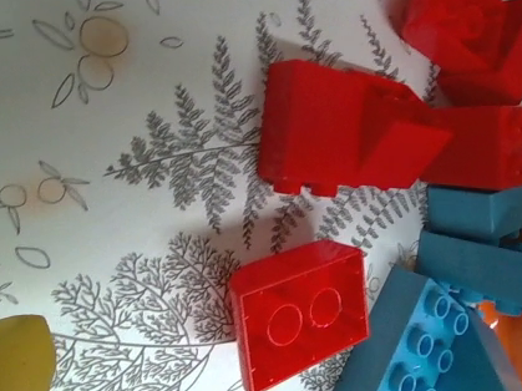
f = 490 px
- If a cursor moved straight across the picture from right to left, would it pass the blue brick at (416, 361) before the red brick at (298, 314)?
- Yes.
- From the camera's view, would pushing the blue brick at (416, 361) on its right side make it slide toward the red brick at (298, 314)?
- Yes.
